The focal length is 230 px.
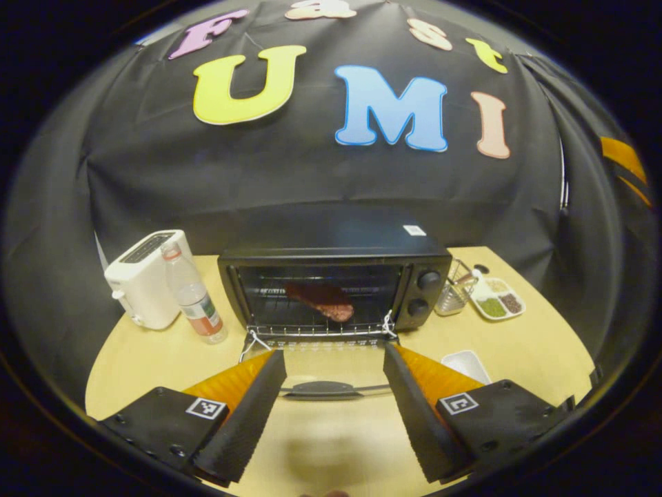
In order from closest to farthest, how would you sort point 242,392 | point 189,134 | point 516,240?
point 242,392
point 189,134
point 516,240

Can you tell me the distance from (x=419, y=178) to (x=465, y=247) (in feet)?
1.161

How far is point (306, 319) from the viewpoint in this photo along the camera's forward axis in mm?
381

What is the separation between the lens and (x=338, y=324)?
372 millimetres

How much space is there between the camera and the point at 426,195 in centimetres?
61.1

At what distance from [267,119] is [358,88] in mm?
268

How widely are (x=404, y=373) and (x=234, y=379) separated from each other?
0.096 meters

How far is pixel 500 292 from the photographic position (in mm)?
450

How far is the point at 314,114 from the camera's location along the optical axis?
47.9cm

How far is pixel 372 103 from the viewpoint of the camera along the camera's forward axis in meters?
0.474

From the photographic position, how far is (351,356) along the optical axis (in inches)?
13.22

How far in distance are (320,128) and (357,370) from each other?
24.44 inches

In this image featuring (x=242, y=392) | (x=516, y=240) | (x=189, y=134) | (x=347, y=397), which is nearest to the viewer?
(x=242, y=392)

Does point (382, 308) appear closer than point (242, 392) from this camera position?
No

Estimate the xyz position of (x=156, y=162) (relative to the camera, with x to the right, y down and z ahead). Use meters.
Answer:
(-0.521, -0.298, 0.455)

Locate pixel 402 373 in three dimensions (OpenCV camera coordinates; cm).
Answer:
(4.1, 7.9, 10.1)

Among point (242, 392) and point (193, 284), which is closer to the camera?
point (242, 392)

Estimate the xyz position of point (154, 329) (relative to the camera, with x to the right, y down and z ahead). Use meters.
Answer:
(-0.409, 0.211, 0.355)

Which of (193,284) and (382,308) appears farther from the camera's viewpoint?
(382,308)

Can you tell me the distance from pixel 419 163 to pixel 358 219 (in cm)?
32.6

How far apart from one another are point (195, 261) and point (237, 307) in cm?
40.8

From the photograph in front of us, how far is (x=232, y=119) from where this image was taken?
0.447 meters

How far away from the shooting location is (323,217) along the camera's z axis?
17.33 inches
